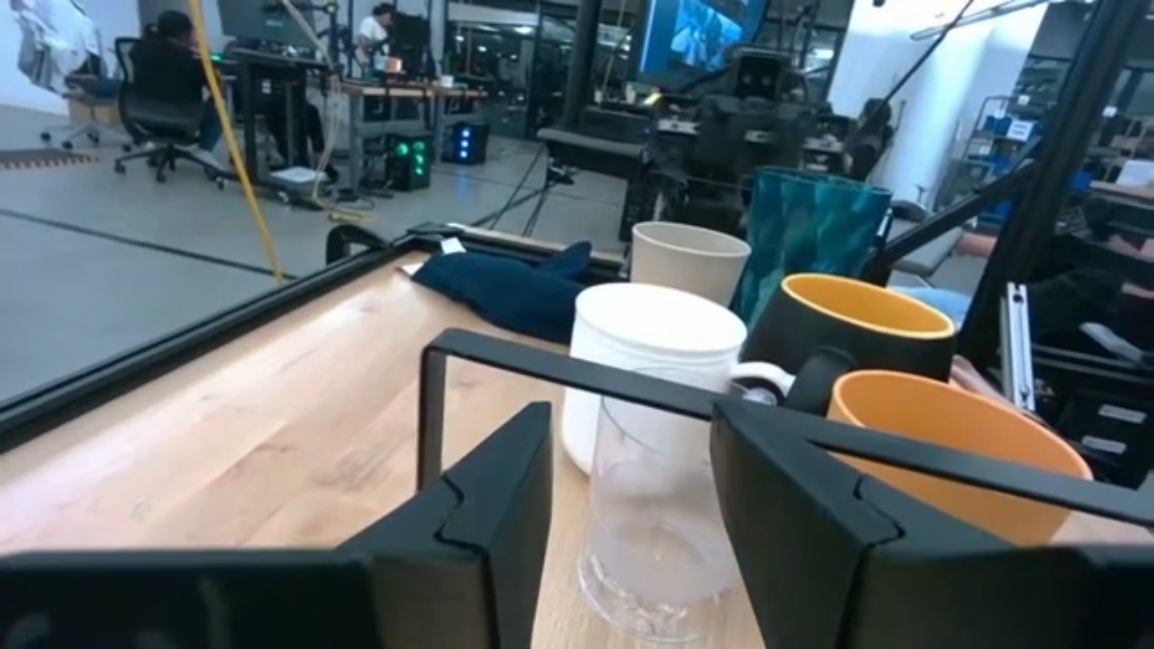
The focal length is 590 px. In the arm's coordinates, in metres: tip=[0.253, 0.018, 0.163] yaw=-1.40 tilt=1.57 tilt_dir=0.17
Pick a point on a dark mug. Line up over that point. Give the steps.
Dark mug: pixel (839, 325)
Where the gripper would land: below the image
Error right in the image ≈ 0.117 m
Error up in the image ≈ 0.167 m
Image right, in the arm's axes = (cos(yaw), sin(yaw)) = (cos(-1.40), sin(-1.40)) = (0.170, -0.985)
Image up, in the arm's axes = (-sin(yaw), cos(yaw)) = (0.985, 0.170)
Move = error right × image right + error up × image up = 0.117 × (0.170, -0.985) + 0.167 × (0.985, 0.170) = (0.184, -0.087) m
Target = tip + move = (0.253, 0.018) + (0.184, -0.087) = (0.437, -0.069) m
Length of the move = √(0.184² + (-0.087)²) = 0.204 m
Lined up before moving (within 0.02 m)? 0.204 ≥ 0.02, so no
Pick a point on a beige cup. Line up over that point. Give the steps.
Beige cup: pixel (691, 258)
Where the gripper would land: below the image
Error right in the image ≈ 0.063 m
Error up in the image ≈ 0.270 m
Image right, in the arm's axes = (cos(yaw), sin(yaw)) = (cos(-1.40), sin(-1.40)) = (0.170, -0.985)
Image up, in the arm's axes = (-sin(yaw), cos(yaw)) = (0.985, 0.170)
Move = error right × image right + error up × image up = 0.063 × (0.170, -0.985) + 0.270 × (0.985, 0.170) = (0.277, -0.016) m
Target = tip + move = (0.253, 0.018) + (0.277, -0.016) = (0.530, 0.002) m
Length of the move = √(0.277² + (-0.016)²) = 0.277 m
Lined up before moving (within 0.02 m)? 0.277 ≥ 0.02, so no
